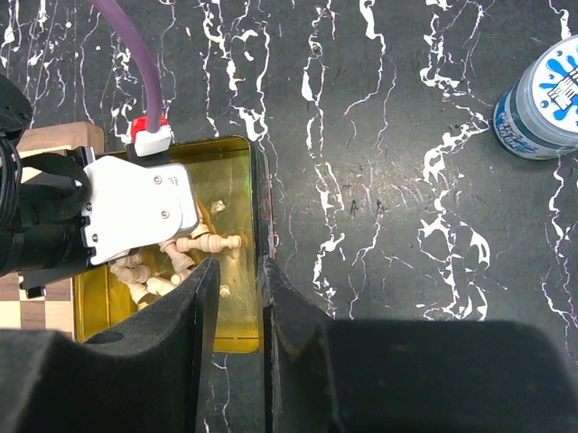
Q1. Roughly how much farther back than the surface at (x=113, y=195) is the surface at (x=209, y=214)? (Unit: millimeters)
A1. 134 millimetres

Q2. Roughly how much farther back than the blue-and-white can seen at (x=573, y=95) is the surface at (x=262, y=120)? (Unit: millimeters)
A2. 107 millimetres

Q3. Roughly how much farther back than the surface at (x=208, y=323) is the surface at (x=439, y=198)? (Unit: millimeters)
A3. 201 millimetres

Q4. What is the depth value of the surface at (x=517, y=233)? (Unit: millimeters)
A4. 314 millimetres

Q5. Tell me the distance from the camera to the surface at (x=281, y=169). (Unit: millimeters)
A5. 351 millimetres

Q6. How far off is the blue-and-white can seen at (x=573, y=95) from the surface at (x=209, y=214)? (Unit: millimeters)
A6. 275 millimetres

Q7. Estimate, in the real 3D scene, the distance from the surface at (x=281, y=169) to the surface at (x=262, y=120). (Unit: millimeters)
A7. 48 millimetres

Q8. Any idea how far the surface at (x=208, y=323) is from the surface at (x=517, y=233)? (Unit: millimeters)
A8. 276 millimetres

